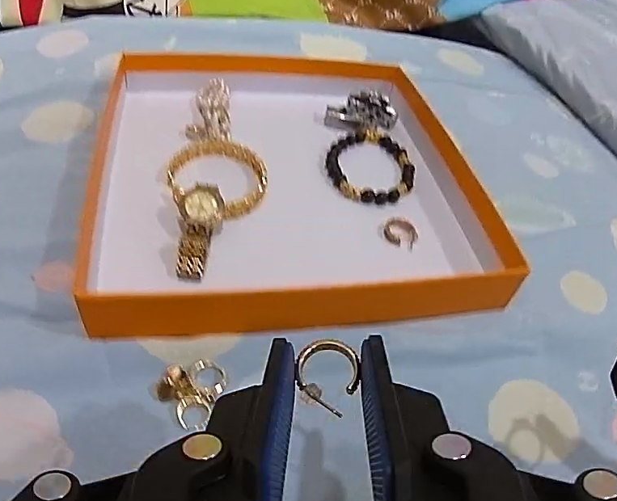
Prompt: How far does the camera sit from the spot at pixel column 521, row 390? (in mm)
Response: about 216 mm

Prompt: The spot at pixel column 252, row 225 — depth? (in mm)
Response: about 261 mm

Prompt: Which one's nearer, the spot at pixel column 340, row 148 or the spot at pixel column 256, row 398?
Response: the spot at pixel column 256, row 398

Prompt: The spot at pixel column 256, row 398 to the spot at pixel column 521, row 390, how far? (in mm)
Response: about 166 mm

